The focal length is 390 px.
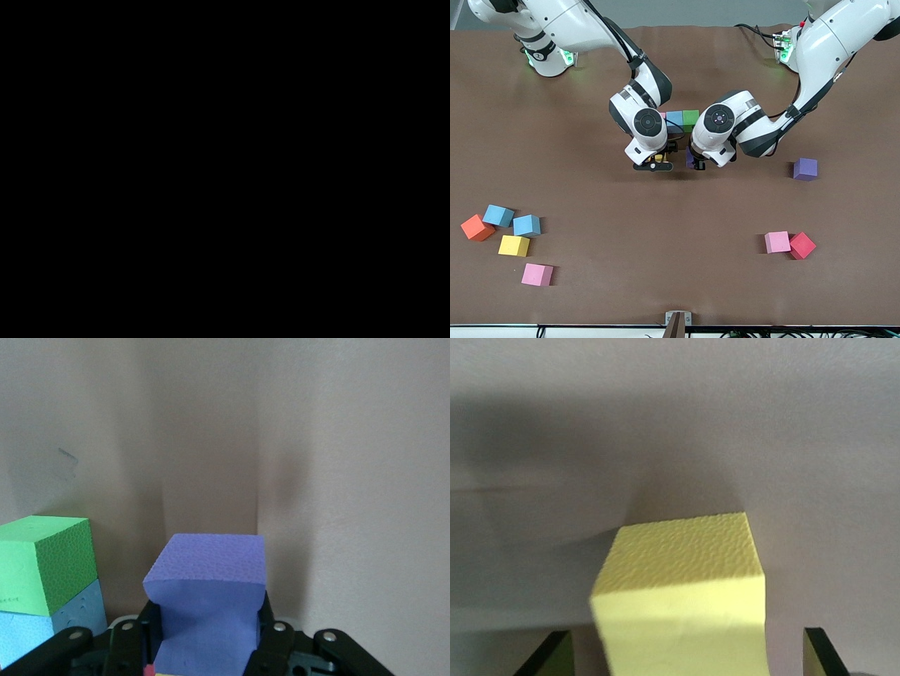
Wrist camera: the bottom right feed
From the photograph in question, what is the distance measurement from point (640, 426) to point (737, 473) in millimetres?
49

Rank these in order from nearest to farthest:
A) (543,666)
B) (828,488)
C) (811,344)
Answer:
(543,666) < (811,344) < (828,488)

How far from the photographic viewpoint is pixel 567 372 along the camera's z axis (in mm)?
170

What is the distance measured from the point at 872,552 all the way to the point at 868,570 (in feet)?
0.034

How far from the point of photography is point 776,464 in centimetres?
17.7

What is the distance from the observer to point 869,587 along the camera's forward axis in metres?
0.197

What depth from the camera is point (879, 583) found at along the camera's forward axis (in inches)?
7.72

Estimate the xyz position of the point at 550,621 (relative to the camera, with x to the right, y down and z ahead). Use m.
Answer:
(-0.065, 0.060, 0.216)

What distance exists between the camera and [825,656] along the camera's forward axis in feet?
0.403

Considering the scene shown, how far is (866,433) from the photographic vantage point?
0.557ft

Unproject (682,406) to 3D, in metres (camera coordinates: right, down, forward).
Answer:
(0.004, -0.044, 0.170)

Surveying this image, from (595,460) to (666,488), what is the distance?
0.113 feet

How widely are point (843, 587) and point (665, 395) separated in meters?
0.133

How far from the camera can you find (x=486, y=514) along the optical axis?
0.196 m

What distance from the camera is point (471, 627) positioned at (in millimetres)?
220

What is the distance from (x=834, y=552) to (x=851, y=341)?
10.0 cm

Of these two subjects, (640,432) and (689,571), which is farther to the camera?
(640,432)

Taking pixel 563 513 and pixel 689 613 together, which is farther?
pixel 563 513

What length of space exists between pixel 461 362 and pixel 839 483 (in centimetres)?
17.6

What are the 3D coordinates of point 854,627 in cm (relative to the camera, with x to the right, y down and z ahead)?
(9.9, 6.7, 20.7)

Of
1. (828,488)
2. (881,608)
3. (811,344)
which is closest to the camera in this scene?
(811,344)

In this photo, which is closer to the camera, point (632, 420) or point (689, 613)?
point (689, 613)

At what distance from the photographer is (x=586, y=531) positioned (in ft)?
0.640
